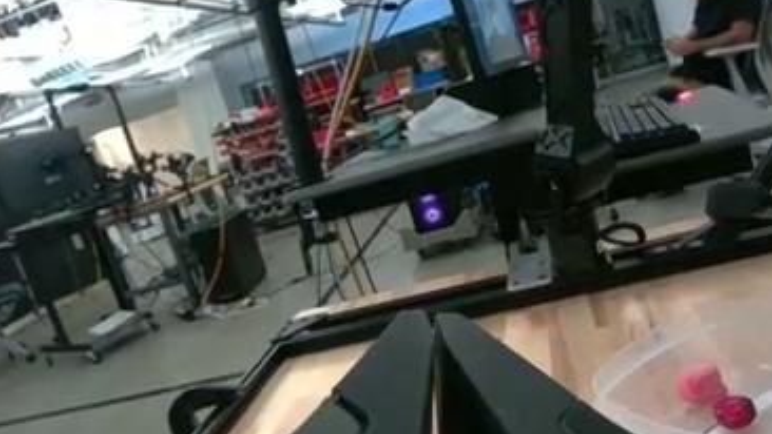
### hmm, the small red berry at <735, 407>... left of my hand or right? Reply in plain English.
Measured against the claw, the small red berry at <735, 407> lies right.

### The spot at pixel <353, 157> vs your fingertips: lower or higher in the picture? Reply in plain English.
In the picture, the spot at pixel <353, 157> appears higher than the fingertips.

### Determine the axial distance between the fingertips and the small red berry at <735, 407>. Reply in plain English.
The remaining forward travel before the fingers are even with the small red berry at <735, 407> is 27.5 centimetres.

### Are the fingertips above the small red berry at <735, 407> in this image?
Yes.

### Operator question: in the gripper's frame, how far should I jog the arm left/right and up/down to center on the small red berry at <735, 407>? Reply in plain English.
To line the gripper up with the small red berry at <735, 407> in its own frame, it should move 22.5 centimetres right and 20.8 centimetres down.

